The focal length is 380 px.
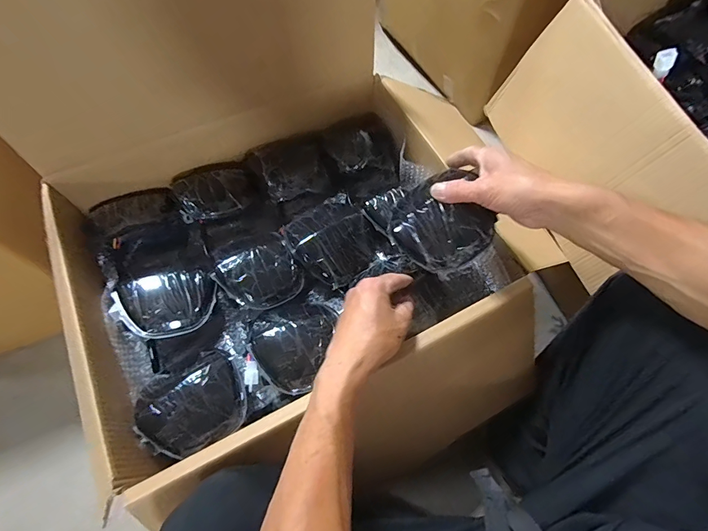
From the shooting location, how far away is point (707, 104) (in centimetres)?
63.8

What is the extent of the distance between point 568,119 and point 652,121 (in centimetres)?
12.5

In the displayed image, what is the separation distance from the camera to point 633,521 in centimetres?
38.7

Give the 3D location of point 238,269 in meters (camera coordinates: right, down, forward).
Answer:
(-0.155, 0.006, 0.519)

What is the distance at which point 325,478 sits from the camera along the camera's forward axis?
28.8 cm

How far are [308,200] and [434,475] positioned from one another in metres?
0.57

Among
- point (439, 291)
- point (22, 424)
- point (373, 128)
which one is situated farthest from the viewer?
point (22, 424)

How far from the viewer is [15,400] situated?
2.623ft

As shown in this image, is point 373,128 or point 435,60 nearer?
point 373,128

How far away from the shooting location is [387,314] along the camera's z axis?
378mm

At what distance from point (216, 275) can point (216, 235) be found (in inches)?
3.95

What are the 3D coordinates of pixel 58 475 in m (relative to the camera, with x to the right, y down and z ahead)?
(-0.609, 0.436, 0.800)

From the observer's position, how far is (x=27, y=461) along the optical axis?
30.42 inches

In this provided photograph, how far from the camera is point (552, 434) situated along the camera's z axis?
0.53m

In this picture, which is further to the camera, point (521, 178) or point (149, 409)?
point (149, 409)

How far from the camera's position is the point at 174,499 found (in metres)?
0.39

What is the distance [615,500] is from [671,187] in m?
0.40

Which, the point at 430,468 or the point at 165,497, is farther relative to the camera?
the point at 430,468

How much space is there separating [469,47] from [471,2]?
4.11 inches

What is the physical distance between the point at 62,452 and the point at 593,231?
1.06m

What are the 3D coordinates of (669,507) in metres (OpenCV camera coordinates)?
(0.339, 0.258, 0.381)

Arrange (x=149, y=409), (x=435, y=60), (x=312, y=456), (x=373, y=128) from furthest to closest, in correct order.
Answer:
(x=435, y=60)
(x=373, y=128)
(x=149, y=409)
(x=312, y=456)

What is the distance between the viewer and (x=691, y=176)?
468 mm
